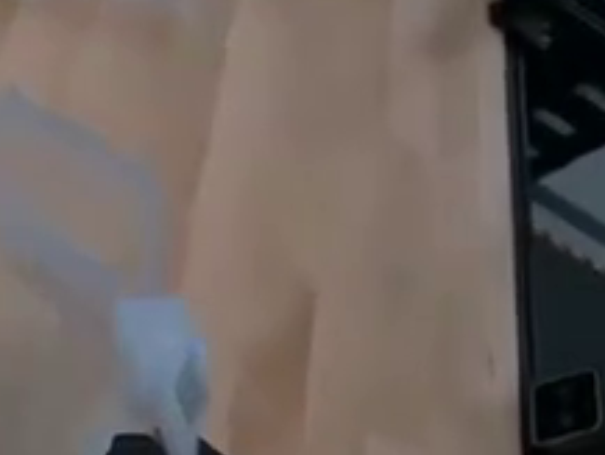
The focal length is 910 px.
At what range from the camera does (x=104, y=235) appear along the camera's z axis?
45.3 cm

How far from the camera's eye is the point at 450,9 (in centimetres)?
78.9

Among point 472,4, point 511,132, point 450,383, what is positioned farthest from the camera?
point 472,4

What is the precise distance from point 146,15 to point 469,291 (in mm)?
272

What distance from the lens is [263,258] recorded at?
518 millimetres

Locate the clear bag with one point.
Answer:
(160, 372)

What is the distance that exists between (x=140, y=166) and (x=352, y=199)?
0.15 meters

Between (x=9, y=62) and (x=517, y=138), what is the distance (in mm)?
426

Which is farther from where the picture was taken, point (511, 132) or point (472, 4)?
point (472, 4)

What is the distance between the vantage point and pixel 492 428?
573 millimetres

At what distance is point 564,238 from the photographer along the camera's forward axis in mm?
2246

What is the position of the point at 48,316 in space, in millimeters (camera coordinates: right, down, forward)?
(-118, 41, 408)

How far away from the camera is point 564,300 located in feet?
6.88

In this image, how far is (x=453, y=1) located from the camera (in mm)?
800

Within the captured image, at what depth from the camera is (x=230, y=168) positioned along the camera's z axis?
53.5 cm

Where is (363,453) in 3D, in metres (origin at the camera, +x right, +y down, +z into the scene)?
(0.031, 0.121, 0.496)

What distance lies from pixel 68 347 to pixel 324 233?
20.1cm

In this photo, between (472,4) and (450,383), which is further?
(472,4)
